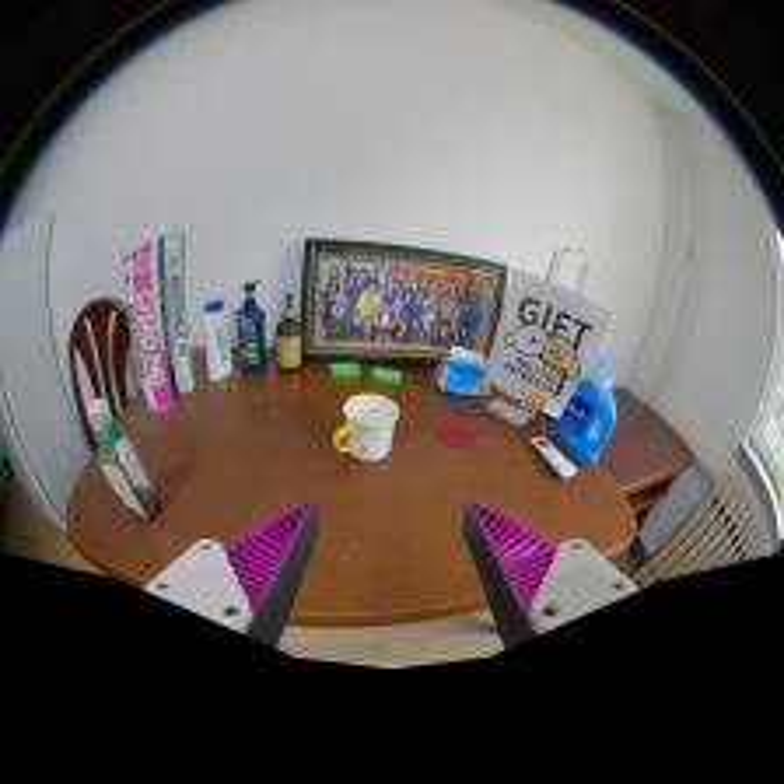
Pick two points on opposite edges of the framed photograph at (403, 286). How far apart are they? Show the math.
True span ≈ 32.3 cm
Opposite edges: (398, 359), (406, 247)
Span in pixels = √((406 - 398)² + (359 - 247)²) = 112 px
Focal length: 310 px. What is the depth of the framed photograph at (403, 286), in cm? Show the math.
Distance from the camera = focal length × true span / span in pixels = 310 × 32.3 / 112 = 89.4 cm
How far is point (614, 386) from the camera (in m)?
1.22
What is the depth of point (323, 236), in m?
0.76
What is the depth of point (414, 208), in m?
0.76
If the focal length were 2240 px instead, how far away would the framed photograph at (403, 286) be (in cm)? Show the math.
Distance from the camera = focal length × true span / span in pixels = 2240 × 32.3 / 112 = 646.0 cm
